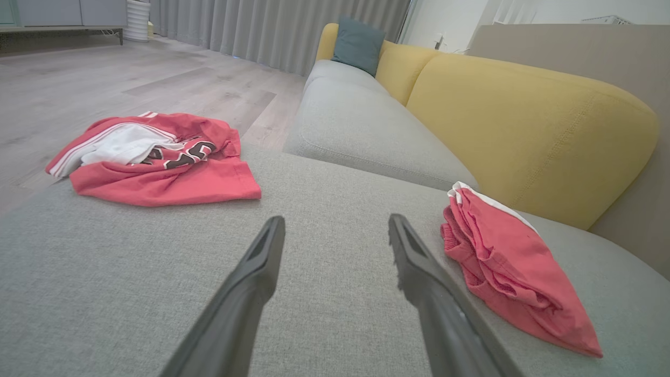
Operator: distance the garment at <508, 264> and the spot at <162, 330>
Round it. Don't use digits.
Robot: thirty centimetres
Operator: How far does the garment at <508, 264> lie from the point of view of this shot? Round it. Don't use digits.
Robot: twenty-five centimetres
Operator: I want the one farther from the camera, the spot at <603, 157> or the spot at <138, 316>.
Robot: the spot at <603, 157>
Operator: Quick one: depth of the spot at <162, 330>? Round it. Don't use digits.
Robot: seventeen centimetres
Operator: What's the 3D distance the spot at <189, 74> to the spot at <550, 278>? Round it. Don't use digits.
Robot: two hundred fifty-two centimetres
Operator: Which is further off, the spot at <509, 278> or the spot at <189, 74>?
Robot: the spot at <189, 74>
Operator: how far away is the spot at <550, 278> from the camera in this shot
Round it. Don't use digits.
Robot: twenty-seven centimetres
